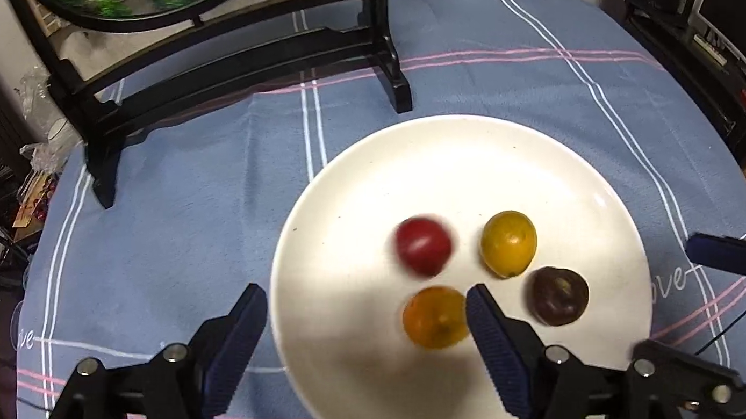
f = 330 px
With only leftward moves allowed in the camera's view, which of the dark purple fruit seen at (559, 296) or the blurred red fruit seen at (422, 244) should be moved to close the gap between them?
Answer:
The dark purple fruit.
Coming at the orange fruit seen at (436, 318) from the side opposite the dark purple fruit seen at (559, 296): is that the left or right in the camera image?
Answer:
Left.
